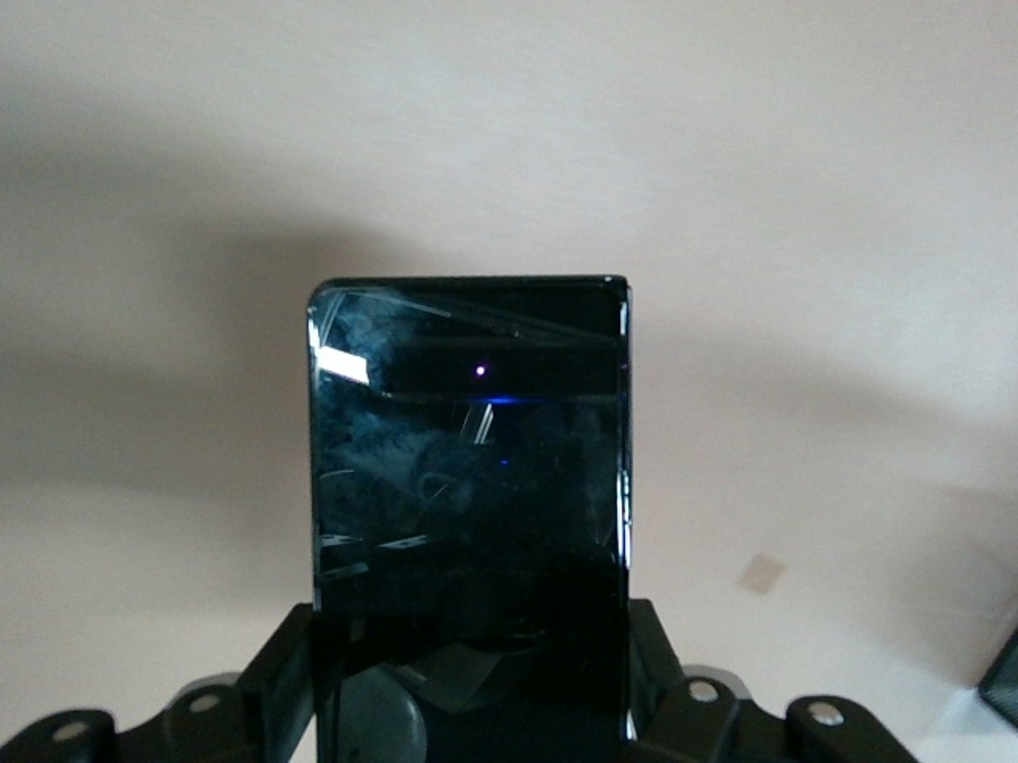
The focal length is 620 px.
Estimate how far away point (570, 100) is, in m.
0.23
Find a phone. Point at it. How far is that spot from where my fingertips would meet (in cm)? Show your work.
Where the fingertips would meet: at (475, 621), depth: about 16.4 cm
Phone: at (471, 444), depth: about 13.4 cm
Forward = object depth - fingertip depth = 13.4 - 16.4 = -3.0 cm
Right of the fingertips: about 0.1 cm
Down from the fingertips: about -5.0 cm
Distance = sqrt(forward^2 + right^2 + down^2) = sqrt((-3.0)^2 + 0.1^2 + (-5.0)^2) = 5.8 cm
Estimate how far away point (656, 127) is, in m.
0.25
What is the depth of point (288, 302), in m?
0.23
